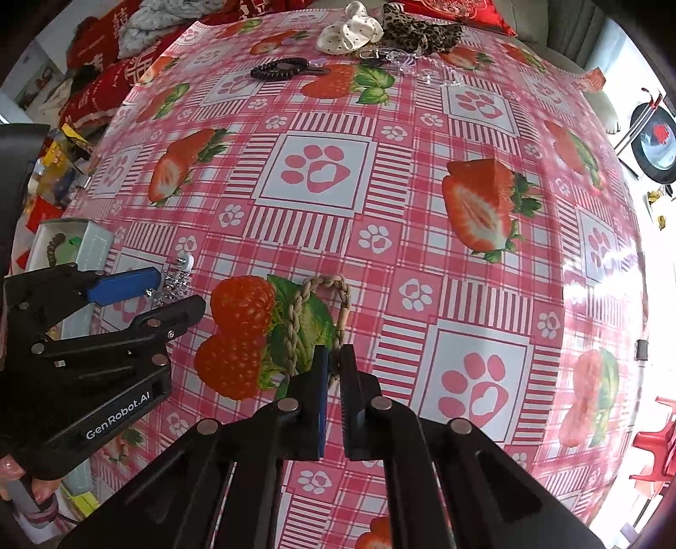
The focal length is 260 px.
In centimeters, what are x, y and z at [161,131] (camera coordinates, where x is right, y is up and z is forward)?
(-18.9, 17.5, 20.3)

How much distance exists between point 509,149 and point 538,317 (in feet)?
0.447

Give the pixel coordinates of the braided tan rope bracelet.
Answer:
(321, 312)

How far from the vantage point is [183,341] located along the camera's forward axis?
0.146 meters

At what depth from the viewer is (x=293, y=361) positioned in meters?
0.137

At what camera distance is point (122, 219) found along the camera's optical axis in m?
0.180

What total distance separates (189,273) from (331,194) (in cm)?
10.7

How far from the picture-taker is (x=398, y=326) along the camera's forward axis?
0.445 ft

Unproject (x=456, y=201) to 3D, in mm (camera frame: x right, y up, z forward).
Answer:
(82, 57, 148)

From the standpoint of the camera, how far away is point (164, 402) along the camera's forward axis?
138mm

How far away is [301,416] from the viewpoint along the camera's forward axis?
7.4 cm

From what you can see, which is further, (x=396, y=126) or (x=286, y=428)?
(x=396, y=126)

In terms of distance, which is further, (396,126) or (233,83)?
(233,83)

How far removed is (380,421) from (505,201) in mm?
164

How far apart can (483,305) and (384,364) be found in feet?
0.220

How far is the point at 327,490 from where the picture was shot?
11.8 centimetres

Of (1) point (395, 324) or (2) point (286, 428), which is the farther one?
(1) point (395, 324)

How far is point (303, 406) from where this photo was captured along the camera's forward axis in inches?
3.03
